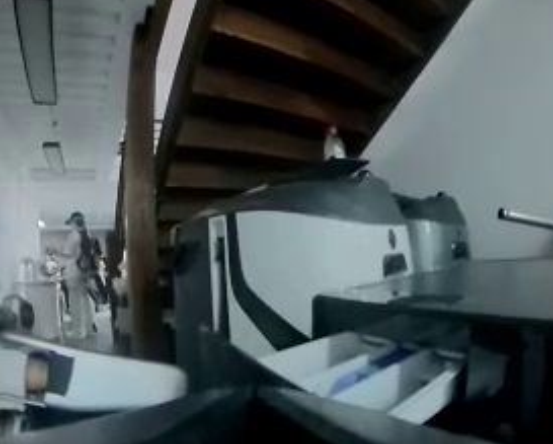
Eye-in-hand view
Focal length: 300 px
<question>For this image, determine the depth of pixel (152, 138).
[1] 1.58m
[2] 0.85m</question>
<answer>[1]</answer>
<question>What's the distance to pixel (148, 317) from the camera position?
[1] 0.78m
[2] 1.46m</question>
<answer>[2]</answer>
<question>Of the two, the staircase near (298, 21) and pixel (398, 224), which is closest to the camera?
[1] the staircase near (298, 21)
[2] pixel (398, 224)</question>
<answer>[2]</answer>
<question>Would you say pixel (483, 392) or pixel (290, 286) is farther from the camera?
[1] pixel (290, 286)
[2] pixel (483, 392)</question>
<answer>[1]</answer>
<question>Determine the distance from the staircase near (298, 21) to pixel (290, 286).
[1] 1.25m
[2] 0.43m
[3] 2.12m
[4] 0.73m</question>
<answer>[1]</answer>
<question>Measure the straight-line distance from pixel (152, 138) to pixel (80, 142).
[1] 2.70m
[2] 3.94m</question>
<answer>[1]</answer>
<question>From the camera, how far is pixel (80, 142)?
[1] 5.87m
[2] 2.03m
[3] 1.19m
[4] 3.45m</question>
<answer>[4]</answer>
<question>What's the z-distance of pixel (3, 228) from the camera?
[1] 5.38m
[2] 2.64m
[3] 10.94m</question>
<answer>[2]</answer>
